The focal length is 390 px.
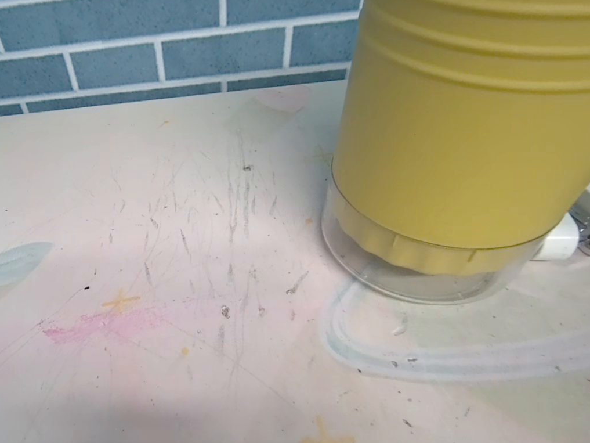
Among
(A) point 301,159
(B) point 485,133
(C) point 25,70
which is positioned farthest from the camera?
(C) point 25,70

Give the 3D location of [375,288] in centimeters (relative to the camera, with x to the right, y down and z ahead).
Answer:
(4.3, 3.8, 24.4)

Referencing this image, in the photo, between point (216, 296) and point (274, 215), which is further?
point (274, 215)

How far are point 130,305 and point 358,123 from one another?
0.152m

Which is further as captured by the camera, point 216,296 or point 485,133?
point 216,296

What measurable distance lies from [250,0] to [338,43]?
0.091 meters

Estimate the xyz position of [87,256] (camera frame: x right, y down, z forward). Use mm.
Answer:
(-139, 21, 239)

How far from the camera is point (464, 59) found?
15.7cm

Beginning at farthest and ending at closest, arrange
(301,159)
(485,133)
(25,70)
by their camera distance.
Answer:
(25,70)
(301,159)
(485,133)

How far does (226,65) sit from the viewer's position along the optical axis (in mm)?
402

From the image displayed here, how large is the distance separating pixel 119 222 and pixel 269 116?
0.167 m

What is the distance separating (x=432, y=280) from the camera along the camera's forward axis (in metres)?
0.218

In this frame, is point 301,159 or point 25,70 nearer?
point 301,159

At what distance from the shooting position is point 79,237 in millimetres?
251

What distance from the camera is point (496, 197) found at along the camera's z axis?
18.1 cm

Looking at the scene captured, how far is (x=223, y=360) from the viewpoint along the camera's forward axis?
0.198m

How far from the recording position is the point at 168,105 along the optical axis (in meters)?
0.384

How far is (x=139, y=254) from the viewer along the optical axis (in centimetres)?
24.4

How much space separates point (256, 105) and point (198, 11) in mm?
92

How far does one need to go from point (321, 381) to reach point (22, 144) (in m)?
0.329

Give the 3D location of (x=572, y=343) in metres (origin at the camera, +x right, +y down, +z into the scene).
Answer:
(0.130, 0.058, 0.232)

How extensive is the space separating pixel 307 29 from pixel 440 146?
0.267 metres

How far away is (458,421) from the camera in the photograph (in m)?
0.194
